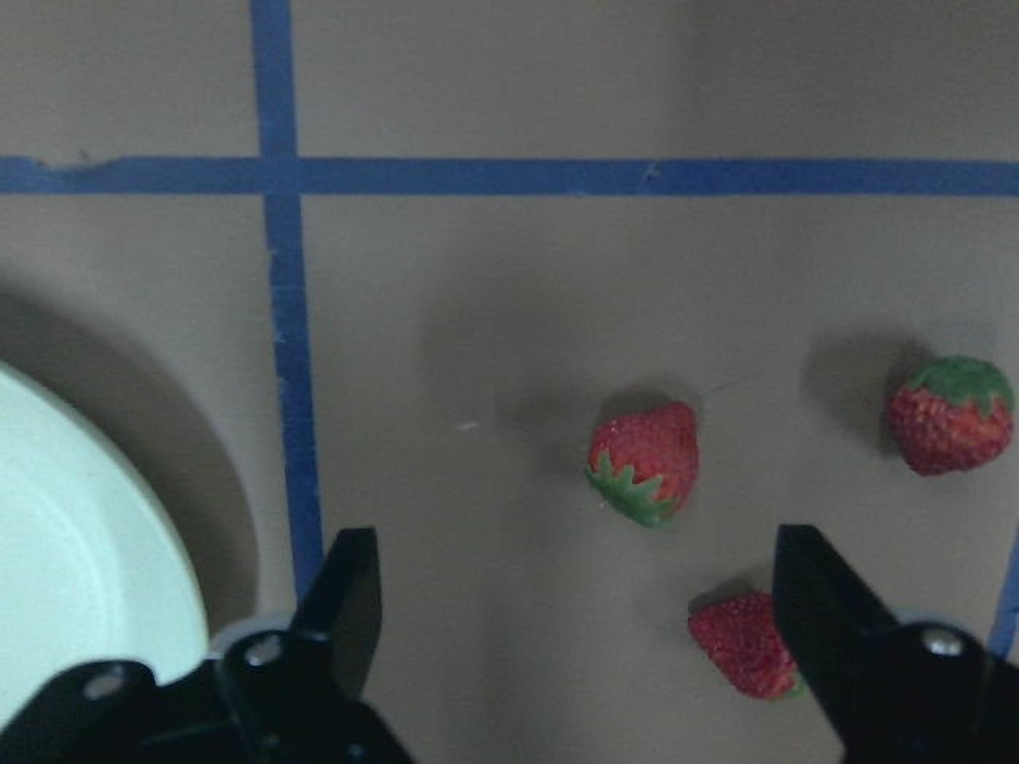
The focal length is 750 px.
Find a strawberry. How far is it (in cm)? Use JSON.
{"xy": [949, 414], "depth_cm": 20.4}
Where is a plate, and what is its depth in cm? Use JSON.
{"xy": [97, 573], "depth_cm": 22.3}
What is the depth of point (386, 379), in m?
0.217
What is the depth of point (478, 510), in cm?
23.2
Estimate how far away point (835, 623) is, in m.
0.119
